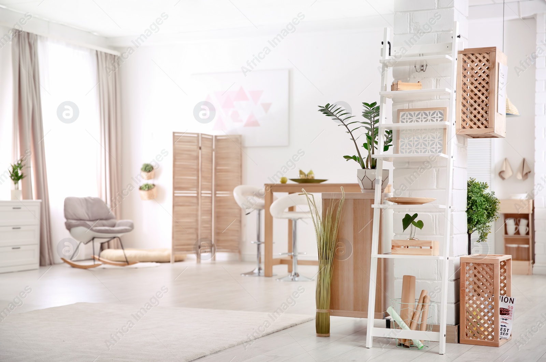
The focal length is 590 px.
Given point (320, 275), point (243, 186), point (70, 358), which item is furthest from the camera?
point (243, 186)

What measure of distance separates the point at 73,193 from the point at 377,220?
222 inches

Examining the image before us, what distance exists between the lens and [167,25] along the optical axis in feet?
24.6

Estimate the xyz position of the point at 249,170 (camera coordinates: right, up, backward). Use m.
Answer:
(-0.30, 0.13, -7.68)

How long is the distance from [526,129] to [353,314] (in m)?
4.58

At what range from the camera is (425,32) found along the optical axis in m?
3.37

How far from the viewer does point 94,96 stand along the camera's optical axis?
8055 mm

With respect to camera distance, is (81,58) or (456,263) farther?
(81,58)

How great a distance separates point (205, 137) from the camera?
296 inches

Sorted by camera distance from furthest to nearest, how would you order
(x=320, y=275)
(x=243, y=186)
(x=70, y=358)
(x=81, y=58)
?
(x=81, y=58) > (x=243, y=186) > (x=320, y=275) > (x=70, y=358)

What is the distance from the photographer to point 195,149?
24.5 ft

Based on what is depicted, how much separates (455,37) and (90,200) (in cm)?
547

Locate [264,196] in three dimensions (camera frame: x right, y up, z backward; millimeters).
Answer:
(-88, -162, -6215)

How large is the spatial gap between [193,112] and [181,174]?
1.02 meters

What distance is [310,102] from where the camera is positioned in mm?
7445

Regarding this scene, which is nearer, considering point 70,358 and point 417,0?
point 70,358

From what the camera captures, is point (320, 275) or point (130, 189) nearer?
point (320, 275)

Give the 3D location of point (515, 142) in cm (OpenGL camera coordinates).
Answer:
(287, 46, -698)

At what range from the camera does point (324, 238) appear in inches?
132

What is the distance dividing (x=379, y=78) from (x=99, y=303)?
4366 millimetres

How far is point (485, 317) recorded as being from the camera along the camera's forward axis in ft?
10.4

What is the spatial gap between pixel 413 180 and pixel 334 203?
466 mm

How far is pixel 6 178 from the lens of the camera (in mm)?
6770
